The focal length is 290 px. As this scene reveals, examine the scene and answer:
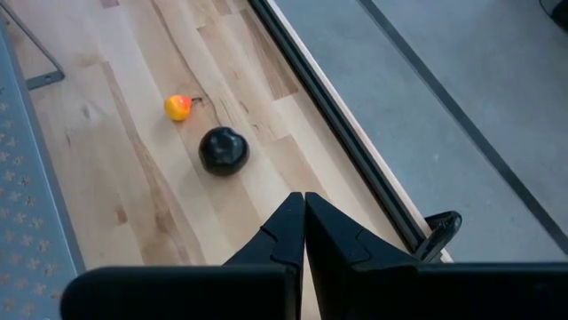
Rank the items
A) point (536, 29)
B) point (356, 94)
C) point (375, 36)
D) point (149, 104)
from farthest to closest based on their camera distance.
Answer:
point (536, 29) → point (375, 36) → point (356, 94) → point (149, 104)

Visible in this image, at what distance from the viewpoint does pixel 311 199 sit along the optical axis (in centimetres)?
9.7

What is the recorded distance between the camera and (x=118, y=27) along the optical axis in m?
0.419

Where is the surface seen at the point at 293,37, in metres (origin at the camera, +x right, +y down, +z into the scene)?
(0.016, -0.180, 0.434)

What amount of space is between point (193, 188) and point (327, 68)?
4.434 feet

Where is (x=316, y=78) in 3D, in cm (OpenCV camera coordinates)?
(4.8, -11.2, 40.9)

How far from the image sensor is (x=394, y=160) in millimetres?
1380

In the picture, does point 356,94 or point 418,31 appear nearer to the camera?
point 356,94

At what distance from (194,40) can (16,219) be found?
1.064ft

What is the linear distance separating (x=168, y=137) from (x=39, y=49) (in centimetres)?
22.2

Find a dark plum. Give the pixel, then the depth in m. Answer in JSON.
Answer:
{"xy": [223, 150], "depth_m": 0.322}

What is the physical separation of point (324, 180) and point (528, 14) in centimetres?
242.6

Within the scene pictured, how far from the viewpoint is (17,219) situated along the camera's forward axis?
0.186 m

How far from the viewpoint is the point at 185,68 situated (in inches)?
15.96

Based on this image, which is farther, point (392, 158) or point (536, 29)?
point (536, 29)

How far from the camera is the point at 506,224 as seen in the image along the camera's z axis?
1.332m

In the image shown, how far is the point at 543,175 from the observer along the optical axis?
146.2 centimetres

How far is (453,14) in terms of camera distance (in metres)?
1.836
